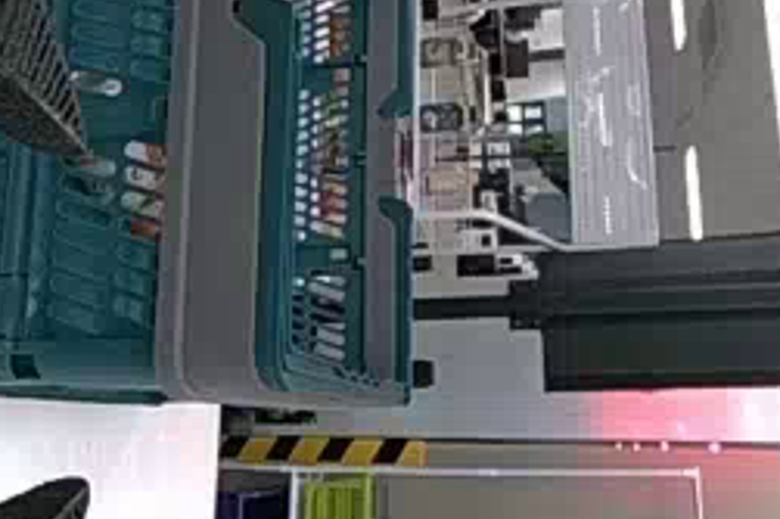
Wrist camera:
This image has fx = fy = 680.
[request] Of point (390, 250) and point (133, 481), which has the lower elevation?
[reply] point (133, 481)
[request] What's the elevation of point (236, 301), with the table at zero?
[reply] 0.224 m
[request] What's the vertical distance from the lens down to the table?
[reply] 0.353 m
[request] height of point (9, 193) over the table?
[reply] 0.099 m
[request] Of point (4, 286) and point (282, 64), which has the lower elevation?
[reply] point (4, 286)
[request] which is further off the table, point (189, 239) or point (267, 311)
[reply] point (267, 311)
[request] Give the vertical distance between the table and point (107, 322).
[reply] 0.154 m
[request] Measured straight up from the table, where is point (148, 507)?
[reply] 0.000 m
